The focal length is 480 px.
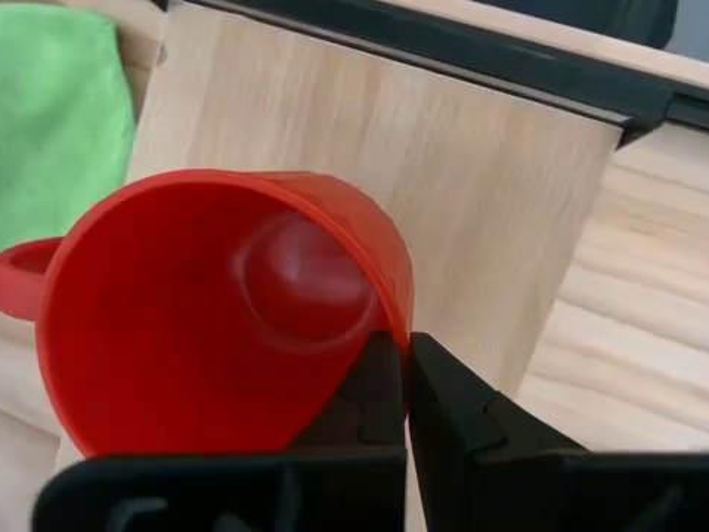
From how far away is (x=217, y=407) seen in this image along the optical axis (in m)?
0.141

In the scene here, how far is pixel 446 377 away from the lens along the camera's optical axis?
0.081 meters

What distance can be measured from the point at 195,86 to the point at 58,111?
0.228 meters

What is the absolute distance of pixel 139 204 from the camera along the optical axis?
0.352ft

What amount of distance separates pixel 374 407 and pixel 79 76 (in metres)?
0.399

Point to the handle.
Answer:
(6,277)

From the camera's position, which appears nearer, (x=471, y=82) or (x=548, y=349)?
(x=471, y=82)

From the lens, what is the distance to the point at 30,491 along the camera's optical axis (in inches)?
16.91

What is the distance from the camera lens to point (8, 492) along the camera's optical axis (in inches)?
17.09

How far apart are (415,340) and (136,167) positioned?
180 mm

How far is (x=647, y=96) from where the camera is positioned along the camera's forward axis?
14.8 centimetres

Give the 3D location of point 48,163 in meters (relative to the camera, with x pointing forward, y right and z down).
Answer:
(0.382, -0.241, -0.081)

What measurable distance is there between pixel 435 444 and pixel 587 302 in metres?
0.286

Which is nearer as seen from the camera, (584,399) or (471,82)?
(471,82)

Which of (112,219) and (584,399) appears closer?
(112,219)

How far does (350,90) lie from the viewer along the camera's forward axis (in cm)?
19.7

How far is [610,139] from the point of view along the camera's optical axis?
7.08 inches

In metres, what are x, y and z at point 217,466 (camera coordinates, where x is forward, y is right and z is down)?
(0.035, -0.010, 0.015)
